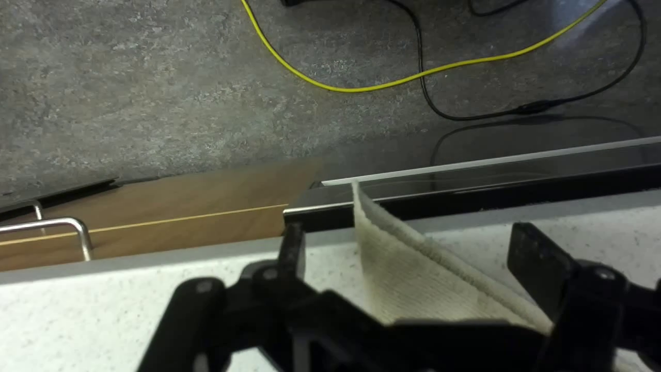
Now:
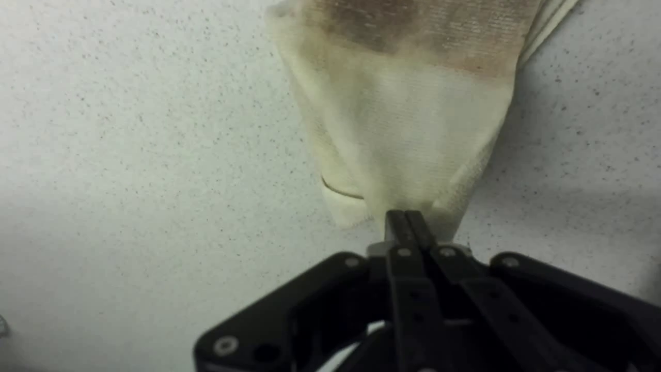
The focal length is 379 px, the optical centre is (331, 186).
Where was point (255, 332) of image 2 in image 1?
on the gripper
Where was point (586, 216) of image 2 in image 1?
out of view
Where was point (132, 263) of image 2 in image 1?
out of view
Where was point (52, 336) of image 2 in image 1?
out of view
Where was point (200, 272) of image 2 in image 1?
out of view
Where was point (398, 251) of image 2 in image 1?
on the gripper
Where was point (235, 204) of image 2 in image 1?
out of view
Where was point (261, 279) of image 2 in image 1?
out of view
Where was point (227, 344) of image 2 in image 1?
on the gripper
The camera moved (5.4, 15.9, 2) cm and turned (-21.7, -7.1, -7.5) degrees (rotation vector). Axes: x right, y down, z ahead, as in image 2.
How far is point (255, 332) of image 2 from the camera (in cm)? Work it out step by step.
In image 1: it moves with the camera, so can't triangulate
Depth ≈ 9.0 cm
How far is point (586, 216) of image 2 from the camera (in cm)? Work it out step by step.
In image 1: out of view, so can't triangulate
Depth ≈ 24.8 cm
